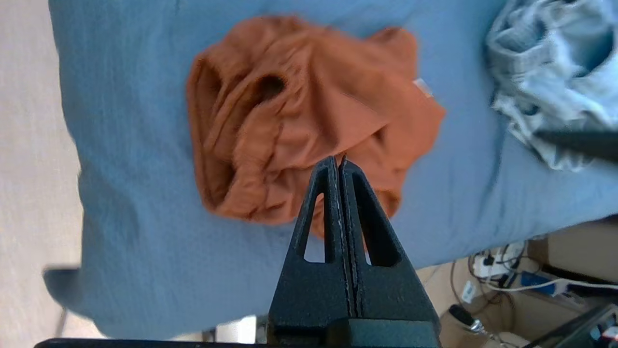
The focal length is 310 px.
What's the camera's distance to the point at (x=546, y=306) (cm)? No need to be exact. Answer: 138 cm.
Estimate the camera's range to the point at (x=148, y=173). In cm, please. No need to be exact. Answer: Maybe 29 cm.
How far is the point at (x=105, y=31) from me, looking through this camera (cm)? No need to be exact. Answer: The point at (x=105, y=31) sits about 28 cm away.
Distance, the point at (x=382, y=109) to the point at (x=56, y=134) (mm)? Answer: My estimate is 777 mm.
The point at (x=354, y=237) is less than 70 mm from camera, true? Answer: no
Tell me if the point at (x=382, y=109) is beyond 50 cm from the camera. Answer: no
